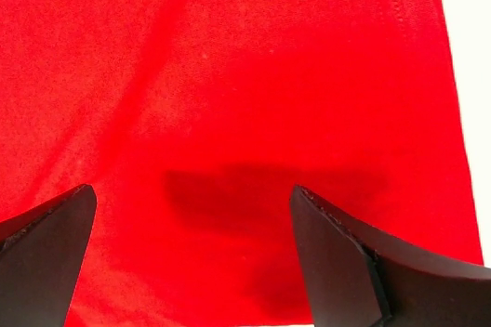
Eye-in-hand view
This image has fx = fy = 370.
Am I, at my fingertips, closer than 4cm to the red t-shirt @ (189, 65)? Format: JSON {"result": false}
